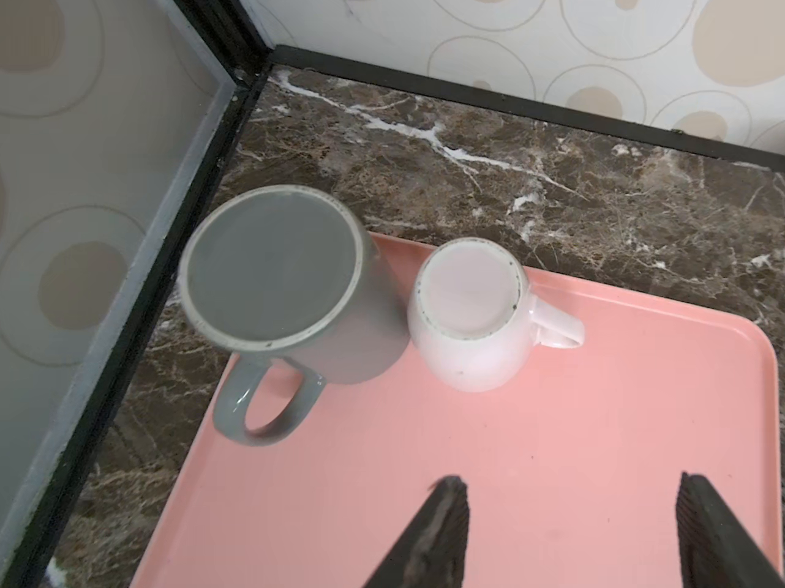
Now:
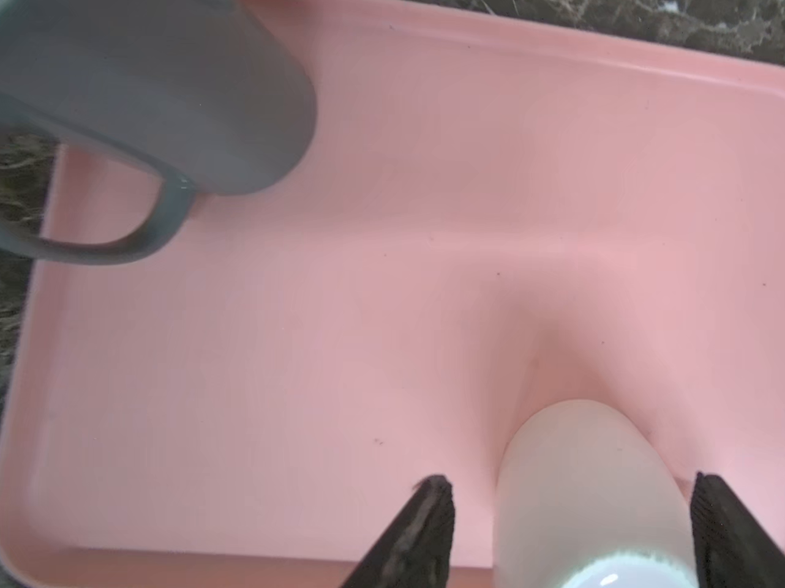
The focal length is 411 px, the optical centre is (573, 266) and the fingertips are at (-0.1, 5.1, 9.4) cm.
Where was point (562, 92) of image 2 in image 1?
[586, 321]
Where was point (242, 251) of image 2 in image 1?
[345, 430]
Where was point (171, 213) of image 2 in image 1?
[305, 403]
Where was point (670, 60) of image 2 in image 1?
[661, 304]
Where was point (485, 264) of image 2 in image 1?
[523, 448]
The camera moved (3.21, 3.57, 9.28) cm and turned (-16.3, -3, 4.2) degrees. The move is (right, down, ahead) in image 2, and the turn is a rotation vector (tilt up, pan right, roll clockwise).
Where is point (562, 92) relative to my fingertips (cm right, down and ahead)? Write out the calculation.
In image 1: (586, 321)
Lens distortion: small, but non-square pixels can throw off triangulation
Depth ~ 22.4 cm
Right of the camera ~ -0.6 cm
Down from the camera ~ -8.9 cm
Offset = (right, down, depth) - fingertips = (-0.6, -8.9, 22.4) - (-0.1, 5.1, 9.4) = (-0.5, -14.0, 13.0) cm
Between the fingers? no
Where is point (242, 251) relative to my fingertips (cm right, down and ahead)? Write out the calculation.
In image 1: (345, 430)
Lens distortion: small
Without the rotation = (345, 430) rotated by (16.3, 3, -4.2) degrees = (394, 317)
Parallax in x = 394 - 242 = 152 px
Pixels from centre = 394 - 573 = -179 px
Depth = (focal length * move right - pixels from centre * move ahead) / parallax = (411 * 3.21 - (-179) * 9.28) / 152 = (1319.31 - (-1661.12)) / 152 = 2980.43 / 152 = 19.6 cm
Right of the camera = (x - centre x) * depth / focal length = (242 - 573) * 19.6 / 411 = -15.8 cm
Down from the camera = (y - centre y) * depth / focal length = (251 - 266) * 19.6 / 411 = -0.7 cm
Offset = (right, down, depth) - fingertips = (-15.8, -0.7, 19.6) - (-0.1, 5.1, 9.4) = (-15.7, -5.8, 10.2) cm
Between the fingers? no
